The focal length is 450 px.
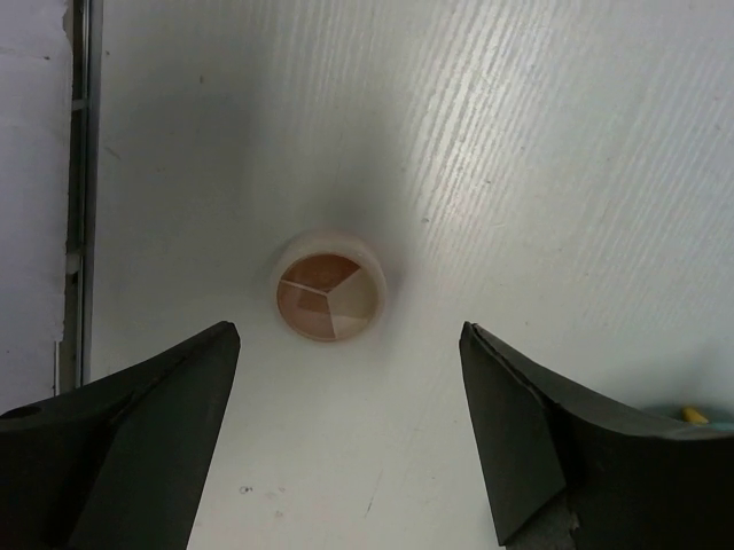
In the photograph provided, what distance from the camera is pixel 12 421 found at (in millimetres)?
68

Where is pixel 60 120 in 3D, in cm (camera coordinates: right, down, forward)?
(-11.5, -6.0, 16.6)

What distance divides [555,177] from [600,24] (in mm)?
56

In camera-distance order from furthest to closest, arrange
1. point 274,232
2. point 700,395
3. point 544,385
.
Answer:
point 700,395, point 274,232, point 544,385

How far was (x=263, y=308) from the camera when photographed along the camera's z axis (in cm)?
20.4

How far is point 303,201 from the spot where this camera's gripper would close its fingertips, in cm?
6.4

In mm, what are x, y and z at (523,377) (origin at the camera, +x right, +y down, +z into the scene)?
(34, 21, 97)

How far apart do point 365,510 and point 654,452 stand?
240 millimetres

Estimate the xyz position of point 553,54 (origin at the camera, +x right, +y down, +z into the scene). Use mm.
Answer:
(69, -85, 166)

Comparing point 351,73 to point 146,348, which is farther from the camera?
point 146,348

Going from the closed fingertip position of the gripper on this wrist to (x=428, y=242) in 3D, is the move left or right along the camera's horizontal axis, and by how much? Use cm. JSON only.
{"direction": "right", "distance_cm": 3.3}

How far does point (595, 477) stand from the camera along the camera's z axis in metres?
0.062

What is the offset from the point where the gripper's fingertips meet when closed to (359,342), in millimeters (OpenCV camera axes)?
(3, 12, 64)

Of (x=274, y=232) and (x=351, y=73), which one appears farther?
(x=274, y=232)

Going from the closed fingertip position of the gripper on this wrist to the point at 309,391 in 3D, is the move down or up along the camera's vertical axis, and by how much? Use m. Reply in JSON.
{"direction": "down", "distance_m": 0.038}

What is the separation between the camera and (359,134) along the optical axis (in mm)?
175

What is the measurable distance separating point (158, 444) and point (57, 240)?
0.134 meters

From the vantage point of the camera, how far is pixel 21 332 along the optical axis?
7.90 inches

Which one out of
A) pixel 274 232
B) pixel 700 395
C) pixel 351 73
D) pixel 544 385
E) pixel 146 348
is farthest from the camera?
pixel 700 395

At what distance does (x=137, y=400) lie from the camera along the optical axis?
0.084 metres

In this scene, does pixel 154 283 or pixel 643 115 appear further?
pixel 154 283

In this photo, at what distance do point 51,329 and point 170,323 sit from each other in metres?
0.052

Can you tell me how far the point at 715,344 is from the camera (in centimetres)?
22.1

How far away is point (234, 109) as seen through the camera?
17.0cm

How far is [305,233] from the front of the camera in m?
0.190

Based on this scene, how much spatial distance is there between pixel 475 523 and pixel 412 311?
0.151 metres

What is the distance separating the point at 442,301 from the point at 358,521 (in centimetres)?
14.9
